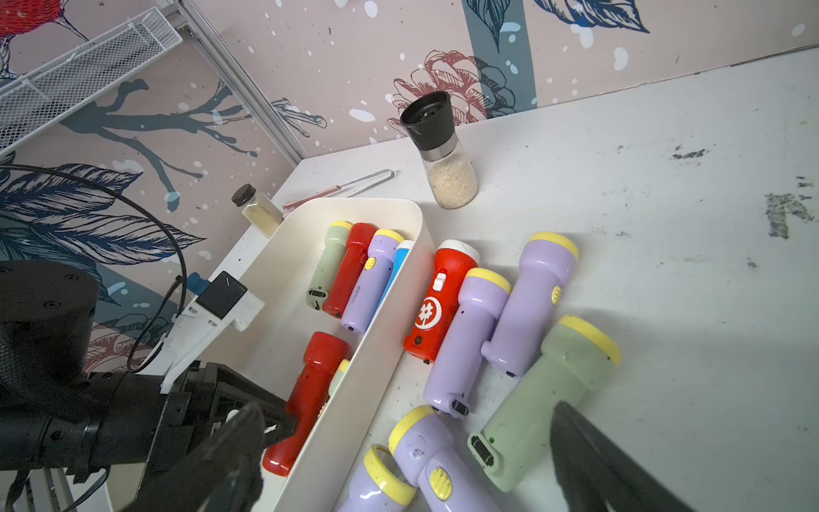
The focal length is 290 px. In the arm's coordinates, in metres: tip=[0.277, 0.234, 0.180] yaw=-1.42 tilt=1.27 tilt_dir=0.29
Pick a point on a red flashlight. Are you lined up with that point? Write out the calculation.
Red flashlight: at (456, 257)
Where the gripper would land if lowered vertically: (495, 485)
Gap right in the picture ~ 0.000 m
Gap up in the picture ~ 0.174 m
Picture right, in the arm's axes = (cos(yaw), sin(yaw)) = (cos(-1.42), sin(-1.42)) = (0.150, -0.989)
Picture up, in the arm's axes = (-sin(yaw), cos(yaw)) = (0.989, 0.150)
Move = gap right * picture right + gap up * picture up = 0.000 * (0.150, -0.989) + 0.174 * (0.989, 0.150) = (0.172, 0.026) m
Target = tip + move = (0.277, 0.234) + (0.172, 0.026) = (0.449, 0.260) m
Distance to move = sqrt(0.172**2 + 0.026**2) = 0.174 m
Lined up (within 0.02 m)? 0.174 >= 0.02, so no
